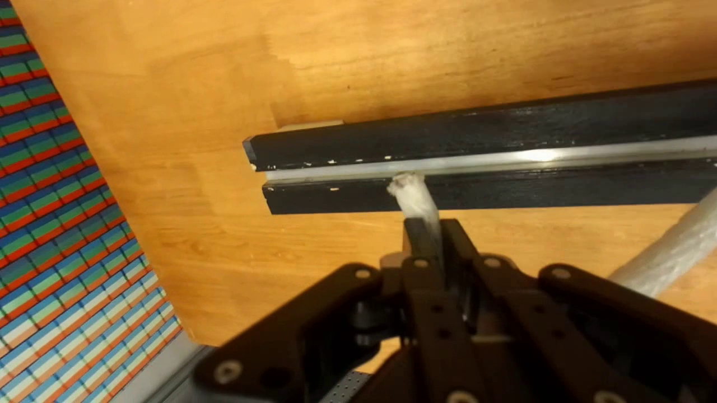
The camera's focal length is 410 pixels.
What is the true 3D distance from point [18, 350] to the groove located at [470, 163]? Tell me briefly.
The estimated distance from the groove located at [470, 163] to point [18, 350] is 0.765 metres.
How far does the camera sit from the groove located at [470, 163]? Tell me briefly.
The estimated depth of the groove located at [470, 163] from the camera is 0.272 metres.
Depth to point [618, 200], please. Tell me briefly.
Point [618, 200] has a depth from the camera of 0.246 metres.
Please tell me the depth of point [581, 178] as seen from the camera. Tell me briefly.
Point [581, 178] appears at a camera distance of 0.246 metres.
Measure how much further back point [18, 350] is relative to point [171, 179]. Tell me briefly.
With point [171, 179] set to zero depth, point [18, 350] sits at 0.193 metres.
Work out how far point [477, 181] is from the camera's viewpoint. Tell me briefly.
Point [477, 181] is at a depth of 0.271 metres.
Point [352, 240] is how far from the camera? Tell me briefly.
The distance from the camera to point [352, 240] is 0.411 metres.
